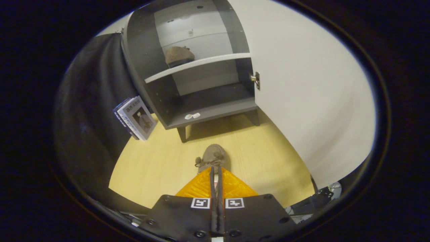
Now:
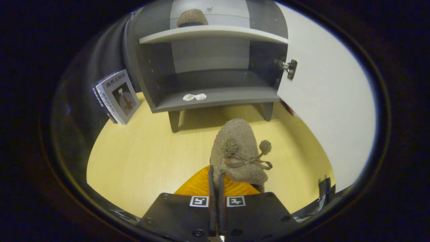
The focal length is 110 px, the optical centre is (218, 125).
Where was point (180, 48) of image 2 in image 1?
[180, 76]
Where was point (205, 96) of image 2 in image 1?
[199, 115]
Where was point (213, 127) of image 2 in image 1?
[212, 136]
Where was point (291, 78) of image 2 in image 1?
[259, 89]
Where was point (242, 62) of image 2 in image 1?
[232, 77]
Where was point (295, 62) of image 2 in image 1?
[258, 73]
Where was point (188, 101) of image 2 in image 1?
[189, 119]
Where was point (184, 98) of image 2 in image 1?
[185, 118]
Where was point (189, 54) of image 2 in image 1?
[187, 79]
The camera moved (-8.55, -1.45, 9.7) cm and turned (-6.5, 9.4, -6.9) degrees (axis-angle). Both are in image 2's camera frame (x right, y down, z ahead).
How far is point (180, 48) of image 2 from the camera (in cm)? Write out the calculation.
Same point in image 1: (180, 76)
Lens distortion: too large to triangulate
Depth ~ 34.9 cm
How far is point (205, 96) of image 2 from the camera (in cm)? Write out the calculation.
Same point in image 1: (199, 115)
Lens distortion: too large to triangulate
Depth ~ 26.2 cm
